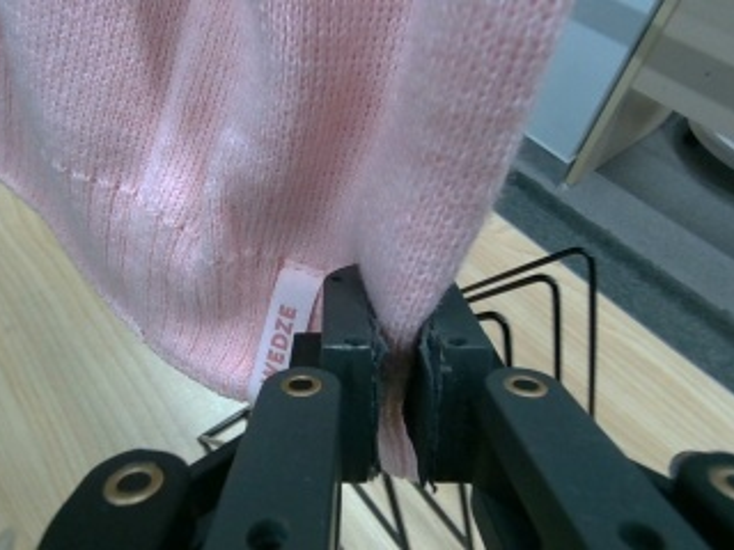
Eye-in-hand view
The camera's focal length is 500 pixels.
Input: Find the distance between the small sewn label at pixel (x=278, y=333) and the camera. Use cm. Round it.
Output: 14
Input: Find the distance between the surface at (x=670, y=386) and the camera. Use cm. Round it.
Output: 39
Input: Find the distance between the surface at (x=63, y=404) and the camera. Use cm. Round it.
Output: 32
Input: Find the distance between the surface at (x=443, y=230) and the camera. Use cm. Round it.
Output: 8
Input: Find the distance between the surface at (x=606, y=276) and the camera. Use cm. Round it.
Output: 127
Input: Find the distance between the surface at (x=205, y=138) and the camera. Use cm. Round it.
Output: 13
